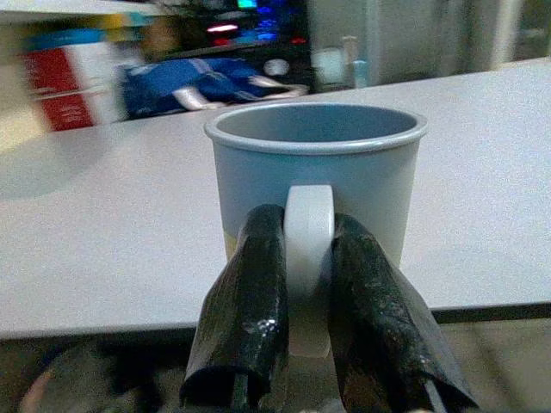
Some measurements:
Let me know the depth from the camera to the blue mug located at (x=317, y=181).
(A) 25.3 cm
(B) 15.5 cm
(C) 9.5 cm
(C)
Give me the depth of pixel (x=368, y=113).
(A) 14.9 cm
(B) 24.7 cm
(A)
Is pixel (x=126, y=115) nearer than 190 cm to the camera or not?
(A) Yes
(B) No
(A)
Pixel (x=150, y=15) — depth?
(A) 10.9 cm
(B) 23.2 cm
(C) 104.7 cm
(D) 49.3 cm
(C)
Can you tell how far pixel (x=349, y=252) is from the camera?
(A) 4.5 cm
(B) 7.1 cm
(B)
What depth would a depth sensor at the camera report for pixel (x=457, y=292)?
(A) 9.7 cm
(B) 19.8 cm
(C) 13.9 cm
(B)
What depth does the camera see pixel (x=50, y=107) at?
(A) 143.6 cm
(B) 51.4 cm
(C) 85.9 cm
(C)
